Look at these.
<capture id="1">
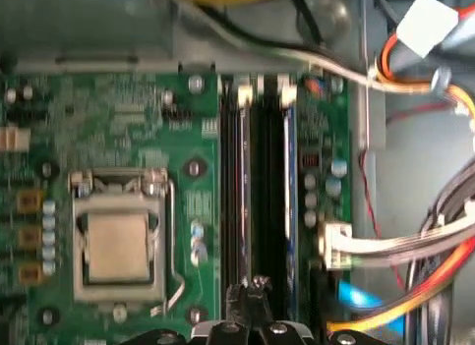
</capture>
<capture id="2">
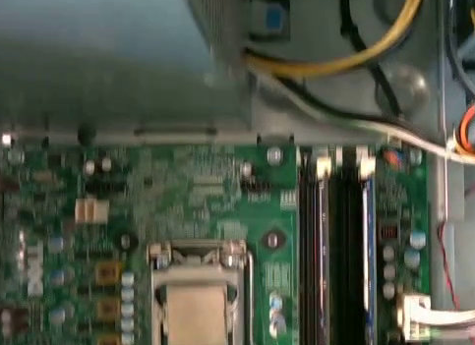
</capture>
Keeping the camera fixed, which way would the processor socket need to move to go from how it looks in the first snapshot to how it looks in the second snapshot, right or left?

right

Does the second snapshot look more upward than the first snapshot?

yes

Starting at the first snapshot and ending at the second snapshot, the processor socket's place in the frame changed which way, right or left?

right

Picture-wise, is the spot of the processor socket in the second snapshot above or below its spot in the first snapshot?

below

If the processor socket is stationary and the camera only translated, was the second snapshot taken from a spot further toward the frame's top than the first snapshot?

yes

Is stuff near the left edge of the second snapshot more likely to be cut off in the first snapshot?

yes

